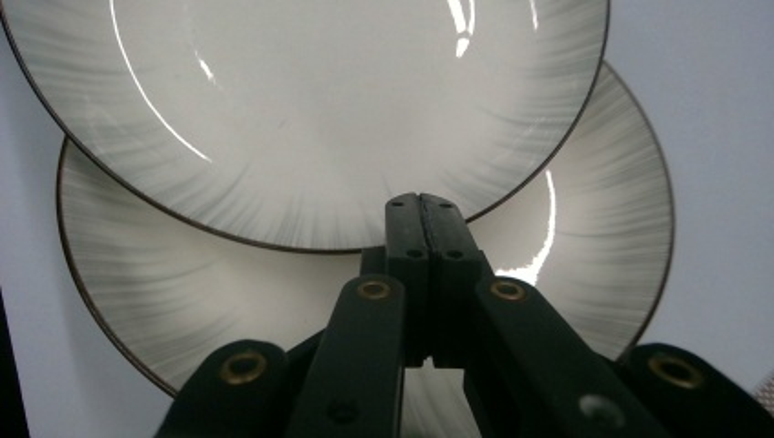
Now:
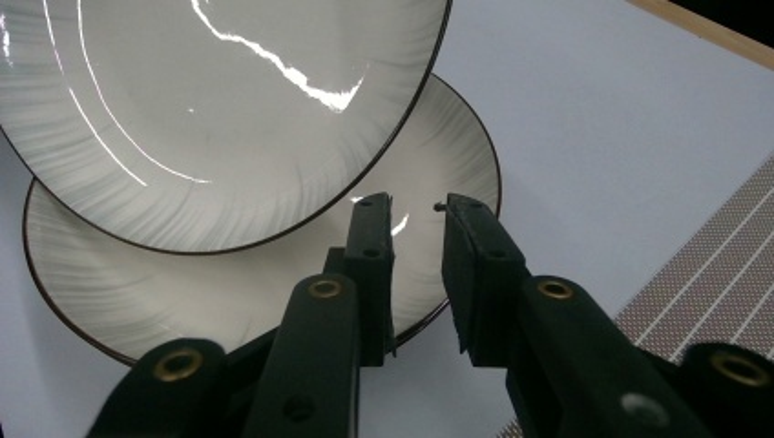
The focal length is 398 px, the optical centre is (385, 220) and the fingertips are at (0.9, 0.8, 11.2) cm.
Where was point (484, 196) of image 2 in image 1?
[644, 214]
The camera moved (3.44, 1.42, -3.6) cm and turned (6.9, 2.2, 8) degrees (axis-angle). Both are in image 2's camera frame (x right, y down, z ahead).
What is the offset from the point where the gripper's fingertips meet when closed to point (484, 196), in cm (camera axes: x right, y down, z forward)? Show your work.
In image 1: (644, 214)
Lens distortion: small
Corrected for the turn = (644, 214) rotated by (-6.9, -2.2, -8) degrees = (623, 227)
Parallax in x = 623 − 484 = 139 px
Pixels from centre = 623 − 385 = 238 px
Depth = (focal length × move right − pixels from centre × move ahead) ÷ parallax = (398 × 3.44 − 238 × (-3.6)) ÷ 139 = (1369.12 − (-856.8)) ÷ 139 = 2225.92 ÷ 139 = 16.0 cm
Right of the camera = (x − centre x) × depth ÷ focal length = (484 − 385) × 16.0 ÷ 398 = 4.0 cm
Down from the camera = (y − centre y) × depth ÷ focal length = (196 − 220) × 16.0 ÷ 398 = -1.0 cm
From the fingertips = (right, down, depth) − fingertips = (4.0, -1.0, 16.0) − (0.9, 0.8, 11.2) = (3.1, -1.8, 4.8) cm
Would closing now pinch that exact spot? no
